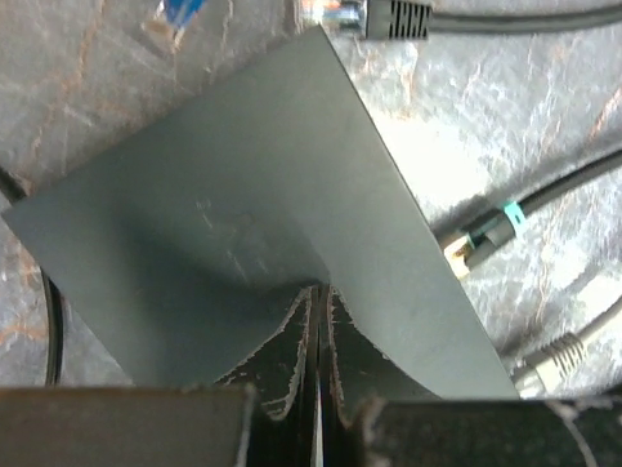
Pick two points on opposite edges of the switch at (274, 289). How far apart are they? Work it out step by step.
Physical size ≈ 9.9 cm
Edges: (125, 372), (419, 209)
Size in pixels = sqrt((419 - 125)^2 + (372 - 209)^2) = 336 px
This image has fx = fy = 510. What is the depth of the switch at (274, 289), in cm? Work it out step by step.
Depth = focal length * physical size / size in pixels = 510 * 9.9 / 336 = 15.0 cm
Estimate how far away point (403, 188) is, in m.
0.152
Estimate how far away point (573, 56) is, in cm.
18.3
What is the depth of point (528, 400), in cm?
3.4
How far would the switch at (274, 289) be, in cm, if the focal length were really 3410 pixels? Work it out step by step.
Depth = focal length * physical size / size in pixels = 3410 * 9.9 / 336 = 100.5 cm
